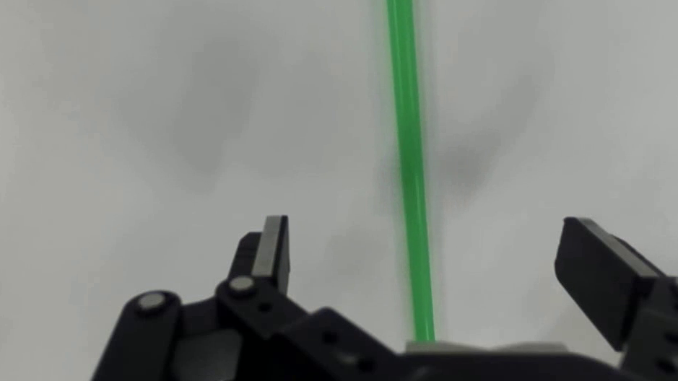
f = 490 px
**Which of the surface at (604, 379) and the green straw at (407, 116) is at the front, depth-wise?**
The surface at (604, 379)

**What is the distance between the camera and the surface at (260, 209), in centimeters?**
19.0 cm

**Is it more than 50 cm from the camera to the surface at (14, 319)? (Y/N)**
N

**From the camera's point of view, how much farther is the surface at (384, 336) than the surface at (513, 80), in centimeters?**
4.7 cm

**Tell me which of the surface at (459, 254) and the surface at (111, 19) sits nearer to the lens.**
The surface at (111, 19)

**Estimate the distance that separates the surface at (384, 336) and the green straw at (407, 116). Give it in centimeters.**
9.6 cm

